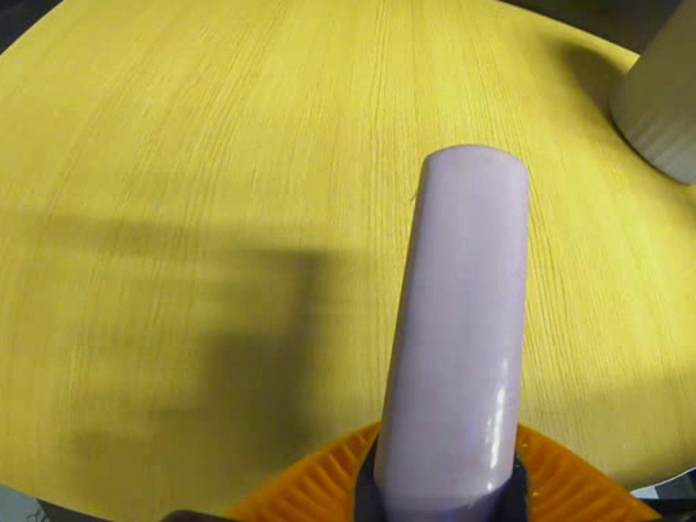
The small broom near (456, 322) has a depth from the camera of 11.0 cm.
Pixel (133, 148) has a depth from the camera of 28.1 cm.
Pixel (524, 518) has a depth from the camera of 7.6 cm.
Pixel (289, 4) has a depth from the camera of 39.6 cm.
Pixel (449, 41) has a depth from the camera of 41.4 cm.
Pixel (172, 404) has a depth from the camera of 21.1 cm.
